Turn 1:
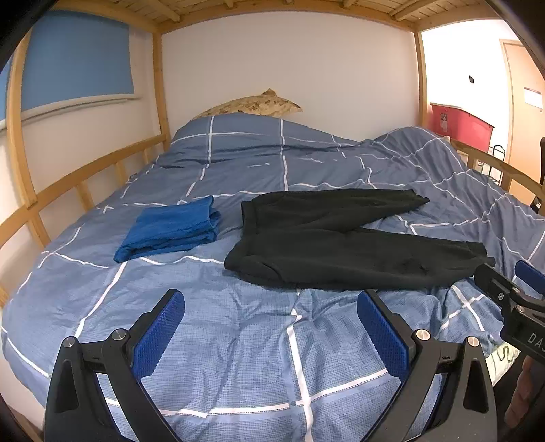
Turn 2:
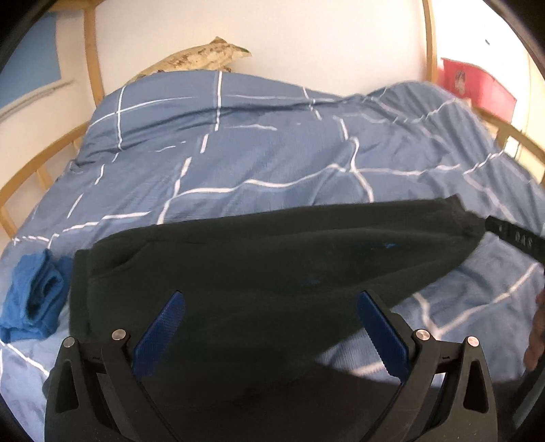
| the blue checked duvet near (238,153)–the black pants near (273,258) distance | 9.1in |
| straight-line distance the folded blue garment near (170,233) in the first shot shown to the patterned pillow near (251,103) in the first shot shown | 33.5in |
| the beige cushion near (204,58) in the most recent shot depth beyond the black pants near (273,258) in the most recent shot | 11.8in |
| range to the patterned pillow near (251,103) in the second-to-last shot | 36.4in |
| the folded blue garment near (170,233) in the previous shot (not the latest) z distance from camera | 15.6in |
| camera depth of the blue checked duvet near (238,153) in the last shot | 13.8in |
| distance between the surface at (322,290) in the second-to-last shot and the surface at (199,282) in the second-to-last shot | 7.8in |
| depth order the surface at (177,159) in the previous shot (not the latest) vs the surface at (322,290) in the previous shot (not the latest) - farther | the surface at (177,159) in the previous shot (not the latest) |
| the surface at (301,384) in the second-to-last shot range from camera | 7.1in |
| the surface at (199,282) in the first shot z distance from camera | 12.9in |
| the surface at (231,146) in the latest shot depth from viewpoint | 15.4in |
